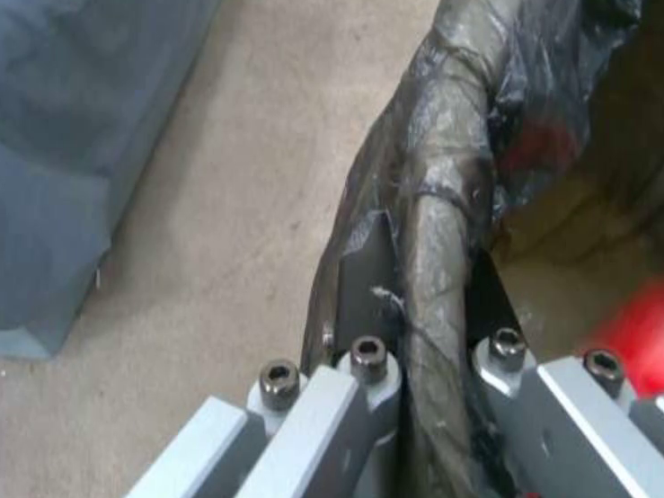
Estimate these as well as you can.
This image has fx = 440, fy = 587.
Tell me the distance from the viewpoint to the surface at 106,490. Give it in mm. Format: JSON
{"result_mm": 481}
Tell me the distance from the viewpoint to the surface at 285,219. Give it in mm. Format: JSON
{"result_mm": 644}
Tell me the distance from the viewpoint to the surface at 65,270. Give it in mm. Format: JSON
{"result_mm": 442}
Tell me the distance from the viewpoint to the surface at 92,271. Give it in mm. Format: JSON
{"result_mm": 606}
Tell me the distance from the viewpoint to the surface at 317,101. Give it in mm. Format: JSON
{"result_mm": 767}
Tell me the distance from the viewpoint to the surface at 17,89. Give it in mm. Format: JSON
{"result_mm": 404}
